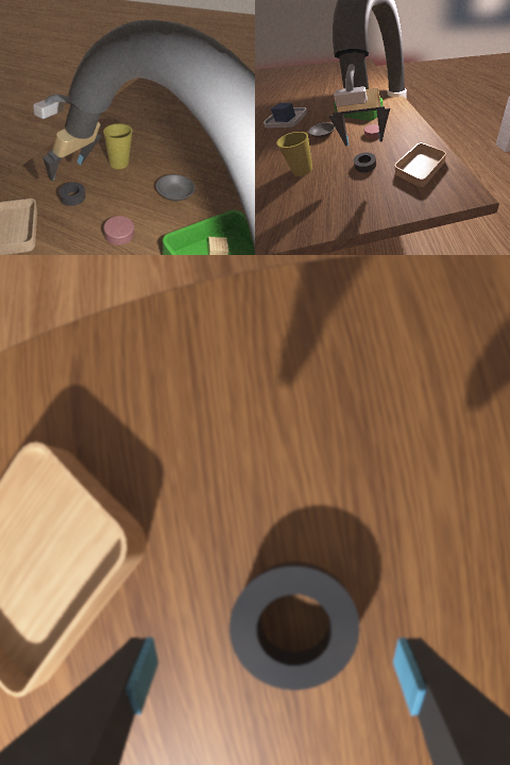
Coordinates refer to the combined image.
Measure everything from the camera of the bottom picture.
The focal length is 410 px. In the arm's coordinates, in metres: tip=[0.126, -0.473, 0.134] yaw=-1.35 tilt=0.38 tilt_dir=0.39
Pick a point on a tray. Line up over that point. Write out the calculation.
Tray: at (39, 567)
Going straight down, the gripper lands at: (286, 604)
Offset right in the image ≈ -0.131 m
Offset up in the image ≈ 0.014 m
Image right, in the arm's axes = (cos(yaw), sin(yaw)) = (cos(-1.35), sin(-1.35)) = (0.219, -0.976)
Image up, in the arm's axes = (-sin(yaw), cos(yaw)) = (0.976, 0.219)
Move = offset right · image right + offset up · image up = -0.131 · (0.219, -0.976) + 0.014 · (0.976, 0.219) = (-0.015, 0.131) m
New position = tip + move = (0.126, -0.473) + (-0.015, 0.131) = (0.111, -0.342) m
Length of the move = √((-0.015)² + 0.131²) = 0.132 m
Lined up before moving (within 0.02 m)? 0.132 ≥ 0.02, so no
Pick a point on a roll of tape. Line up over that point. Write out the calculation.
Roll of tape: at (277, 659)
Going straight down, the gripper lands at: (286, 604)
Offset right in the image ≈ -0.003 m
Offset up in the image ≈ -0.022 m
Image right, in the arm's axes = (cos(yaw), sin(yaw)) = (cos(-1.35), sin(-1.35)) = (0.219, -0.976)
Image up, in the arm's axes = (-sin(yaw), cos(yaw)) = (0.976, 0.219)
Move = offset right · image right + offset up · image up = -0.003 · (0.219, -0.976) + (-0.022) · (0.976, 0.219) = (-0.022, -0.002) m
New position = tip + move = (0.126, -0.473) + (-0.022, -0.002) = (0.104, -0.475) m
Length of the move = √((-0.022)² + (-0.002)²) = 0.022 m
Lined up before moving (within 0.02 m)? 0.022 ≥ 0.02, so no
